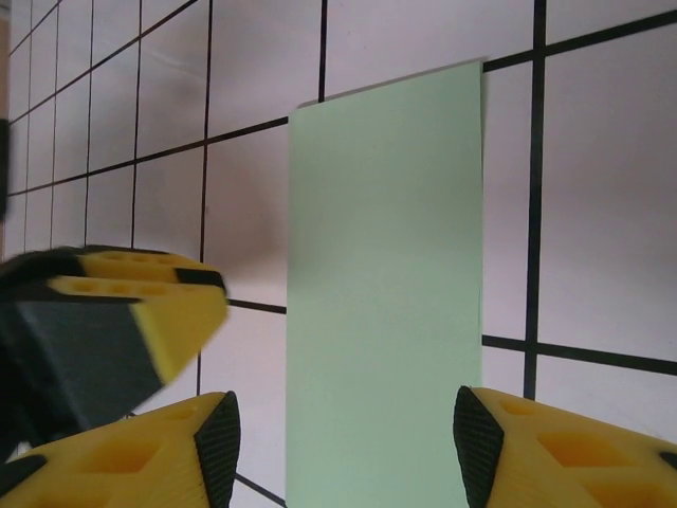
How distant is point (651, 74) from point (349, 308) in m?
0.135

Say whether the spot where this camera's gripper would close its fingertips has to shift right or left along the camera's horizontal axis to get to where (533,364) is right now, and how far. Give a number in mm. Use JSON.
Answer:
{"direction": "right", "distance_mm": 64}

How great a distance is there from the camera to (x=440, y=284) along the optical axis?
0.163 metres

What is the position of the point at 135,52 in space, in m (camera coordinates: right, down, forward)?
(-0.164, -0.167, 0.336)

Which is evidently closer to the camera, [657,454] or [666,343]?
[657,454]

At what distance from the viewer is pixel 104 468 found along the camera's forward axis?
0.066 meters

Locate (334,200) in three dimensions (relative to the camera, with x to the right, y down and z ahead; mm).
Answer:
(-2, -27, 198)

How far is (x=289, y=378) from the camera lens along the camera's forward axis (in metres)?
0.215

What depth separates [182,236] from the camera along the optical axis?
28.3cm

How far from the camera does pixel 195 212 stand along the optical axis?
27.4cm

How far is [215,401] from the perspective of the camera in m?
0.083

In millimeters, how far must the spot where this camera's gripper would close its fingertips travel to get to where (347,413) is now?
104

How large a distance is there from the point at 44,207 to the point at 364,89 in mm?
453

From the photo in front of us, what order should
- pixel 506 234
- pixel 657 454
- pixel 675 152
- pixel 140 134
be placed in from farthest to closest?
pixel 140 134
pixel 506 234
pixel 675 152
pixel 657 454

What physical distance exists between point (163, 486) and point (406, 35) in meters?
0.179

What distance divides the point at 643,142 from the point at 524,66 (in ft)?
0.154

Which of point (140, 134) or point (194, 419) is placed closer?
point (194, 419)

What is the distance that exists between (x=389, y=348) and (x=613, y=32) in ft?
0.440

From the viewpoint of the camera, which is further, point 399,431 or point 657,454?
point 399,431

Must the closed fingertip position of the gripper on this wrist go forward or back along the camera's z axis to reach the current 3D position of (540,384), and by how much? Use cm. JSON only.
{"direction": "forward", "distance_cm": 4.6}

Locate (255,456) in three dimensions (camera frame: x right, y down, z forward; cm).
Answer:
(-4.6, 11.0, 23.1)

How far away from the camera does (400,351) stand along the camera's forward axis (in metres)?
0.174

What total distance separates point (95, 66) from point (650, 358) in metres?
0.468

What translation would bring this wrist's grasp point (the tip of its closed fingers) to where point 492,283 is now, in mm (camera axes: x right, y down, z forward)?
(53, -26, 57)

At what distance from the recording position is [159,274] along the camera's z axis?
0.185 metres

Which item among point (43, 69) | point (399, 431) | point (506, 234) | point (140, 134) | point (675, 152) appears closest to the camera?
point (675, 152)

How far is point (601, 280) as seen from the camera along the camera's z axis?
0.128 metres
